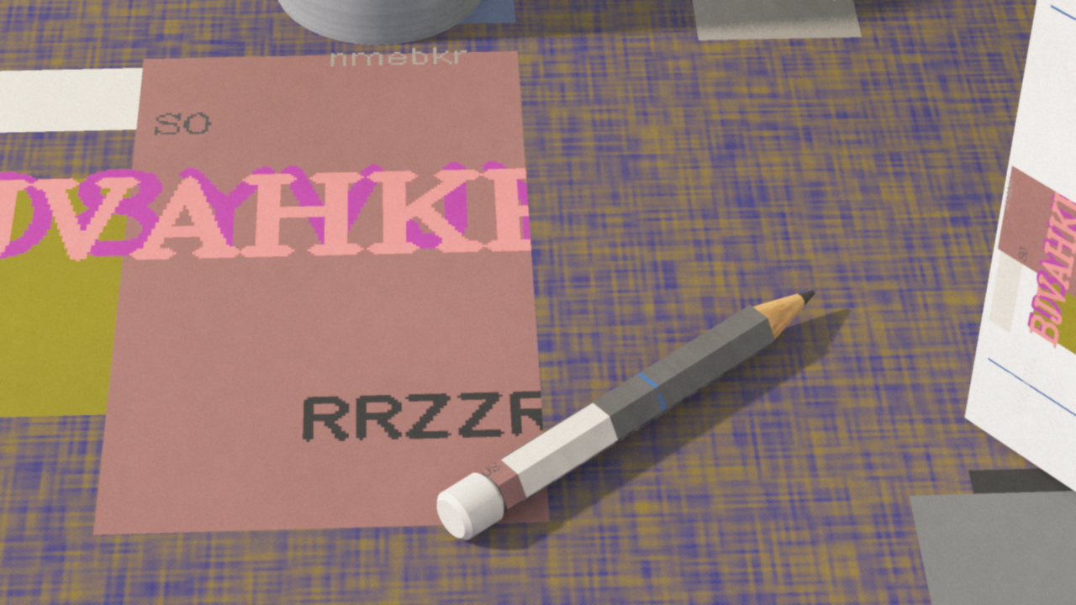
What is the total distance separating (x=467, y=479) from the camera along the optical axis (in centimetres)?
47.4

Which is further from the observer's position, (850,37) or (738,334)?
(850,37)

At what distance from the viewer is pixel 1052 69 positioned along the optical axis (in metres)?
0.437

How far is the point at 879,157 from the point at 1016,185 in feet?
0.333

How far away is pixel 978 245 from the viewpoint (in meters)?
0.537

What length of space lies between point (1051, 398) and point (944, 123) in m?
0.105

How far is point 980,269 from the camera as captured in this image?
1.744 feet

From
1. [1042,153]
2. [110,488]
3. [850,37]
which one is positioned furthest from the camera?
[850,37]

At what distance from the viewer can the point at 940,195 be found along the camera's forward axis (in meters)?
0.549

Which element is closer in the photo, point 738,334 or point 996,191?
point 738,334

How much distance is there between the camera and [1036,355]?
0.475 metres

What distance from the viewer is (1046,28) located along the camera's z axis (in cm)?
43.3

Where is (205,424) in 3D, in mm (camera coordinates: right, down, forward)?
(-64, 23, 497)

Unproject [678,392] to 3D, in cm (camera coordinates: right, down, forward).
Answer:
(2.7, 1.7, 49.5)

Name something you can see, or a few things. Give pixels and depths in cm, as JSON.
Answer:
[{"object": "pencil", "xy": [613, 417], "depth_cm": 48.7}]

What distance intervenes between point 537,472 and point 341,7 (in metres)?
0.147

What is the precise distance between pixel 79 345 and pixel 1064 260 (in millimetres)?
192

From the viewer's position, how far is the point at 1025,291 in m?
0.469
